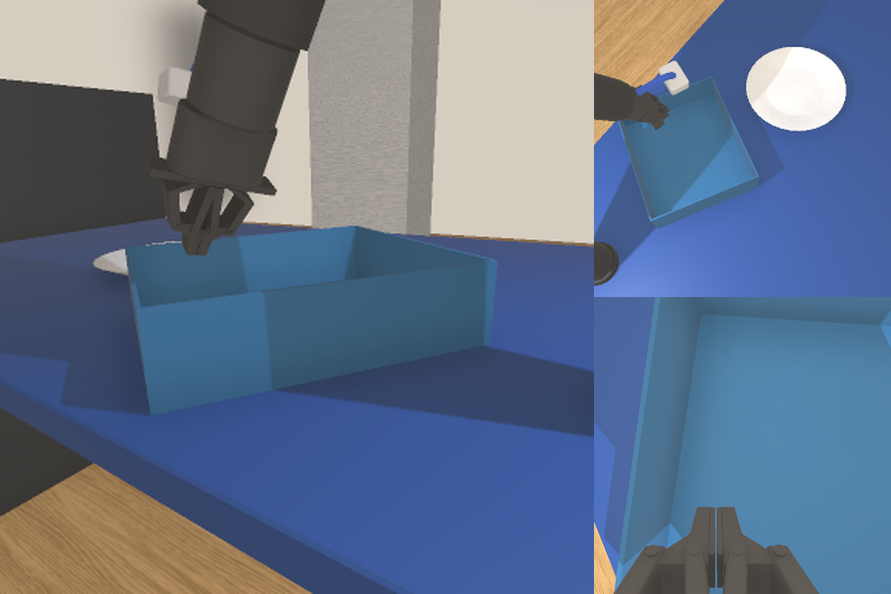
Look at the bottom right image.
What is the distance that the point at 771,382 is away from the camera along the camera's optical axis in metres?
0.20

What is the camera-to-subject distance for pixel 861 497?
0.20 metres

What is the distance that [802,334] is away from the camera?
0.20 metres

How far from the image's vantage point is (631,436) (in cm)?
21.8

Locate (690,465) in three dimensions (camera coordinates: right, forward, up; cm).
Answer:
(-4.4, 21.0, -1.6)

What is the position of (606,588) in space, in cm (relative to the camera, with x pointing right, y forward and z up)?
(-52.2, 93.4, -54.9)

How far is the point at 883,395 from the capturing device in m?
0.20

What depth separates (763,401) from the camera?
20.3 centimetres

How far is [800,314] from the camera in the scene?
7.51 inches

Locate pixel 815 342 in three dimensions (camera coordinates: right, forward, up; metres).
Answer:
(0.053, 0.198, 0.076)

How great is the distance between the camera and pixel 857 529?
0.20 meters

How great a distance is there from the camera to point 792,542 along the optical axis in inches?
8.01

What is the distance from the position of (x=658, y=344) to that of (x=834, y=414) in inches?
5.21
